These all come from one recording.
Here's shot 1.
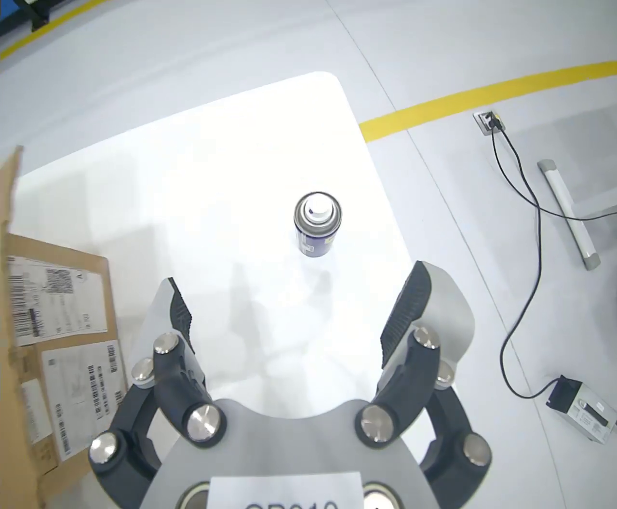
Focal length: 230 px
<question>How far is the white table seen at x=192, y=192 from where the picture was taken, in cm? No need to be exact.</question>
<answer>32 cm</answer>
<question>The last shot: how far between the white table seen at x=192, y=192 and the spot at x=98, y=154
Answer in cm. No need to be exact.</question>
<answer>17 cm</answer>
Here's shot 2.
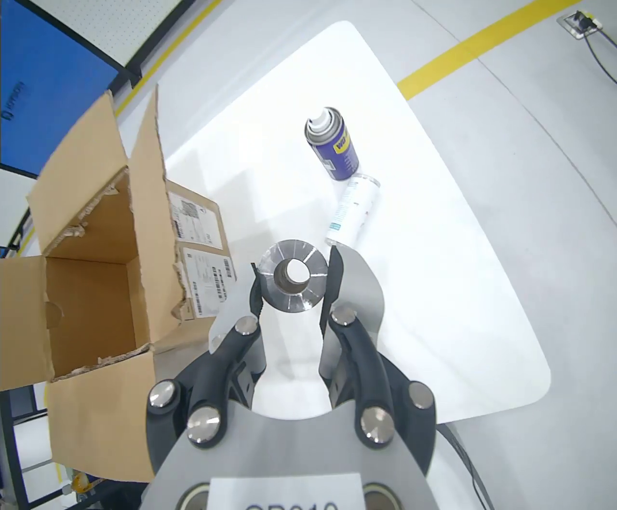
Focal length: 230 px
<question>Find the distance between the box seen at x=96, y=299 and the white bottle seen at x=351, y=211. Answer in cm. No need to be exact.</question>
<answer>53 cm</answer>
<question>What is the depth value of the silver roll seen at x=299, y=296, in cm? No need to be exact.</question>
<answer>12 cm</answer>
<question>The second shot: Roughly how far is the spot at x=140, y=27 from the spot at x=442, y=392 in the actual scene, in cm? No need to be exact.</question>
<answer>261 cm</answer>
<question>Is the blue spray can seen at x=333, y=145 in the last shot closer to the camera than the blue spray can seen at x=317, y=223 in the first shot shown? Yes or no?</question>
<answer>No</answer>
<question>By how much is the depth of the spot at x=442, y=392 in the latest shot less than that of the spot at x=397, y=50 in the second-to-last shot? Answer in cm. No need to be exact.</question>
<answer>83 cm</answer>
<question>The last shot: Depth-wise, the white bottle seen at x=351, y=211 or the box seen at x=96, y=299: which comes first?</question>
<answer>The white bottle</answer>
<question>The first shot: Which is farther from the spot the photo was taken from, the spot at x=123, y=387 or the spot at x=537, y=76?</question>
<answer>The spot at x=537, y=76</answer>
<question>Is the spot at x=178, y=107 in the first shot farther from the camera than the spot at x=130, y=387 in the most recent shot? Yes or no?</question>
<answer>Yes</answer>
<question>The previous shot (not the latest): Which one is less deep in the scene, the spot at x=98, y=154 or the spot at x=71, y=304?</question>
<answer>The spot at x=71, y=304</answer>
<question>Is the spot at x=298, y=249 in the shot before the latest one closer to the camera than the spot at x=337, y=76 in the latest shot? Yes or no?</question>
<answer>Yes</answer>
